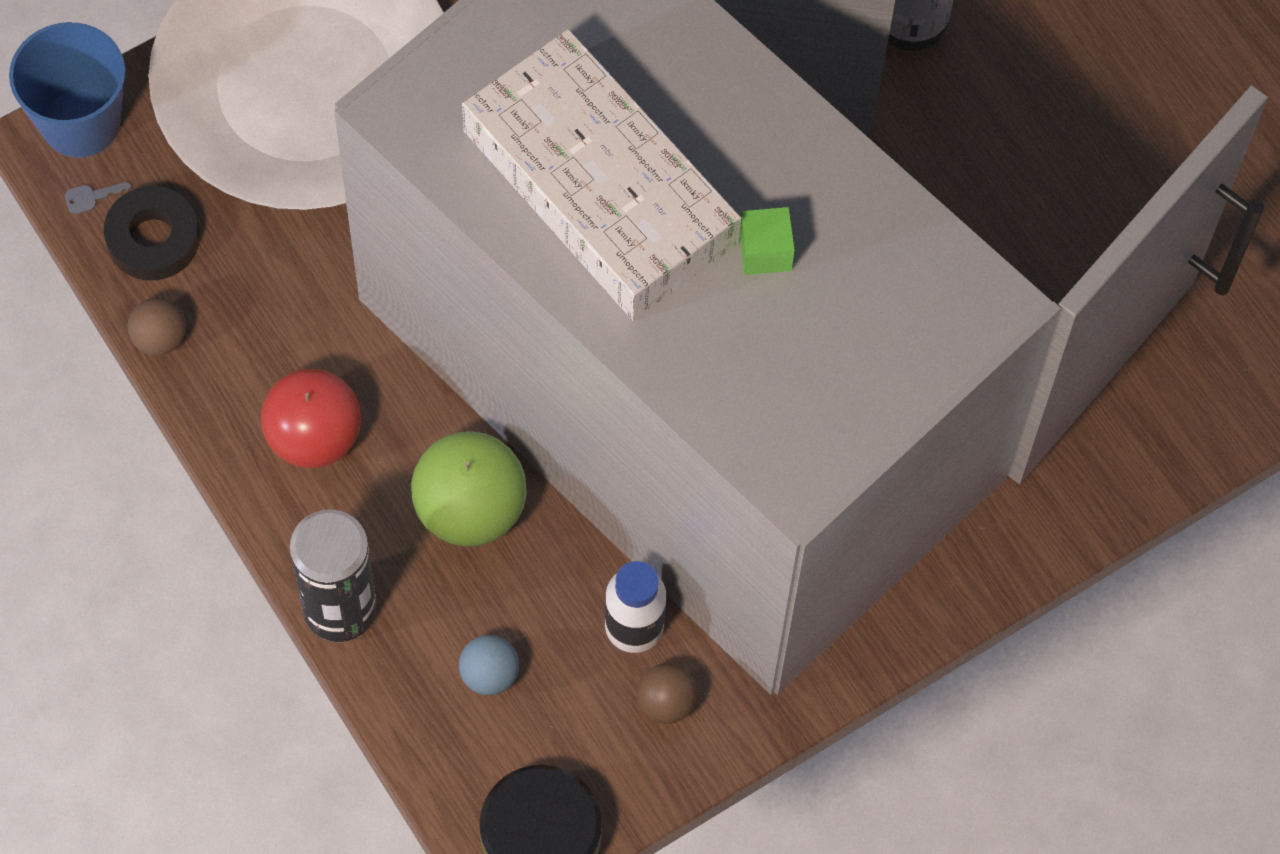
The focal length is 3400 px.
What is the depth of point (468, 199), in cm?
224.5
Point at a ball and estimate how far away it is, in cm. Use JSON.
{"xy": [156, 326], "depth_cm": 248.8}
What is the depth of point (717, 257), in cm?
222.8
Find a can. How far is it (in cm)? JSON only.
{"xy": [334, 575], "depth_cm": 231.8}
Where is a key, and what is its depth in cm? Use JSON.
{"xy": [90, 197], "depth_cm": 257.0}
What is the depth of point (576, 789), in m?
2.364
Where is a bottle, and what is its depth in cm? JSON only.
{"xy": [635, 607], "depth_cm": 237.0}
